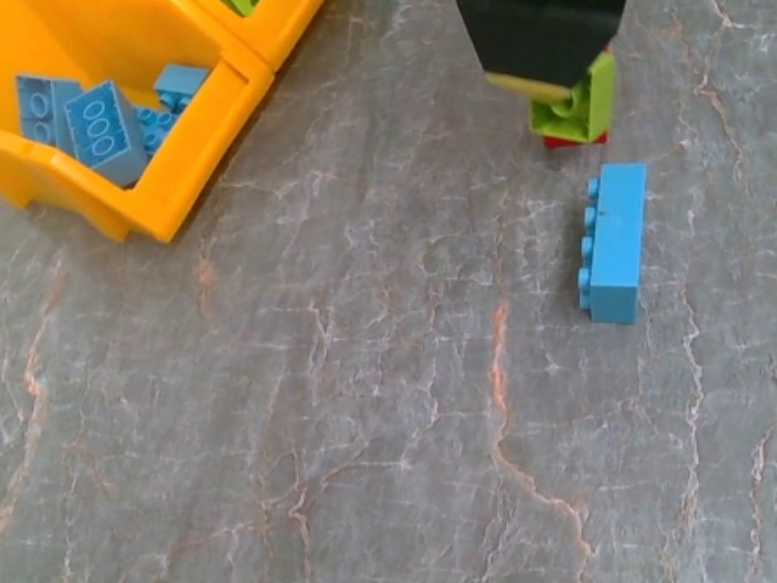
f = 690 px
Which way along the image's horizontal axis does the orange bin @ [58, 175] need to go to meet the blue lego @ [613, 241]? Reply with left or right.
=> Right.
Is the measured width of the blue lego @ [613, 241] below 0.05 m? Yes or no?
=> Yes.
